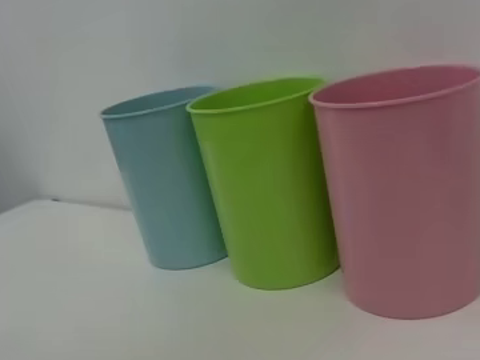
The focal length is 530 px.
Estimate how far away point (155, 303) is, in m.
0.647
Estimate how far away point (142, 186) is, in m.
0.657
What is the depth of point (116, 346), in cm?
57.7
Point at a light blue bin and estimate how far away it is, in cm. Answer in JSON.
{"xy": [156, 150], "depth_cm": 62.2}
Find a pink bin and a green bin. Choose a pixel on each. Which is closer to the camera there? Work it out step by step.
Pink bin: pixel (403, 171), depth ~ 43.4 cm
Green bin: pixel (263, 162), depth ~ 53.1 cm
Comparison: 43.4 < 53.1
Answer: pink bin
